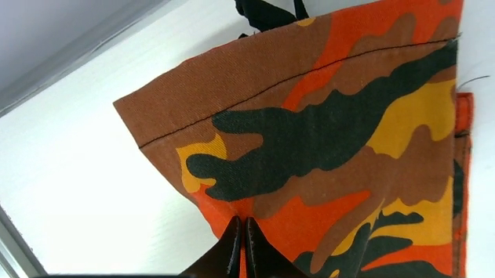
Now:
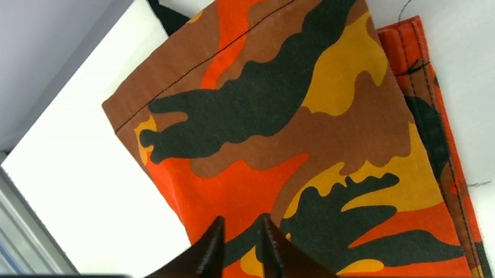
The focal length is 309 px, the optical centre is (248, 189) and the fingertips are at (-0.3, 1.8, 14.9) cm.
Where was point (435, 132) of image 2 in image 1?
[458, 188]
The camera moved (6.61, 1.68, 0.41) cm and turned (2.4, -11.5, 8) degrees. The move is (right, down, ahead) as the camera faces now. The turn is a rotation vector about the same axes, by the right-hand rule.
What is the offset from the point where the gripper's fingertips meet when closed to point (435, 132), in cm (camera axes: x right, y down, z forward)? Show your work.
Match in image 1: (458, 188)
Lens distortion: small
Corrected for the turn = (458, 188) rotated by (-2.4, 11.5, -8) degrees = (562, 163)
Disparity in x = 562 - 435 = 127 px
Pixels from centre = 562 - 248 = 314 px
Depth = (focal length * move right - pixels from centre * move ahead) / disparity = (309 * 6.61 - 314 * 0.41) / 127 = (2042.49 - 128.74) / 127 = 1913.75 / 127 = 15.1 cm
Right of the camera = (x - centre x) * depth / focal length = (435 - 248) * 15.1 / 309 = 9.1 cm
Down from the camera = (y - centre y) * depth / focal length = (132 - 189) * 15.1 / 309 = -2.8 cm
From the fingertips = (right, down, depth) - fingertips = (9.1, -2.8, 15.1) - (-0.3, 1.8, 14.9) = (9.4, -4.6, 0.2) cm
Would closing now pinch that exact spot? no
